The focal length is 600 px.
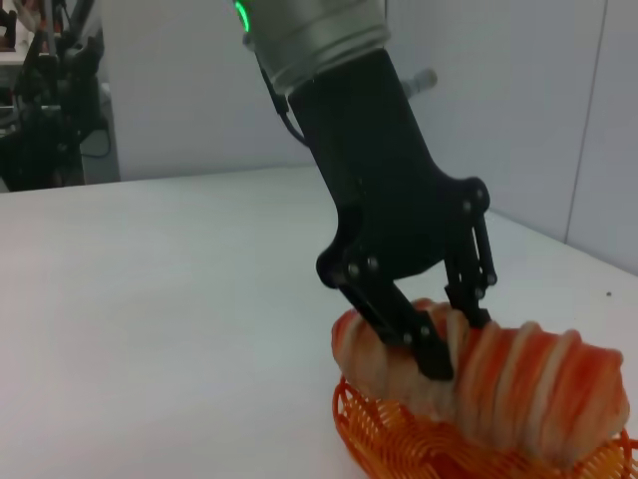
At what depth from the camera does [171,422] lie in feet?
1.18

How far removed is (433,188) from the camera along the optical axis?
0.24 meters

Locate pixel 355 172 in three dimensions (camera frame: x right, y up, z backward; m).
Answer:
(0.011, 0.026, -0.232)

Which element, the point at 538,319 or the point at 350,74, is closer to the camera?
the point at 350,74

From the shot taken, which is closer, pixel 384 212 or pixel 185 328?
pixel 384 212

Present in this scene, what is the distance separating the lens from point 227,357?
1.404ft

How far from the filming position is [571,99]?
2.057 feet

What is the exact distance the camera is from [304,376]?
40.7 cm

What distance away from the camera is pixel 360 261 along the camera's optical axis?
0.23 meters

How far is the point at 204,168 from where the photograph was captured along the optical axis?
36.45 inches

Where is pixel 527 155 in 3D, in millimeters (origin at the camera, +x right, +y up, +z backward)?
(231, 98, -695)

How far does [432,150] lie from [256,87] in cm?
27.9

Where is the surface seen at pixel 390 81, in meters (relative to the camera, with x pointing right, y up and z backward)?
(0.025, 0.061, -0.231)

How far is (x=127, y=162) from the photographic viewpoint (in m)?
0.88

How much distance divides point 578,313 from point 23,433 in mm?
413

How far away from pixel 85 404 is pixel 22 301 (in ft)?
0.57

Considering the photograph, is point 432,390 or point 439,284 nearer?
point 432,390

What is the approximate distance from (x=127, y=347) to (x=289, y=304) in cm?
13.4

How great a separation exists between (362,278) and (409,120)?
0.06 m

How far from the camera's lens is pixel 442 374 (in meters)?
0.25

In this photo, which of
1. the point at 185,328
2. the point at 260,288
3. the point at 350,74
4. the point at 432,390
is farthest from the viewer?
the point at 260,288

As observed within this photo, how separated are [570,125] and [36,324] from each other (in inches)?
21.12

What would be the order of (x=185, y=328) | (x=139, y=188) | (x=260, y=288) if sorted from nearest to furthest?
1. (x=185, y=328)
2. (x=260, y=288)
3. (x=139, y=188)
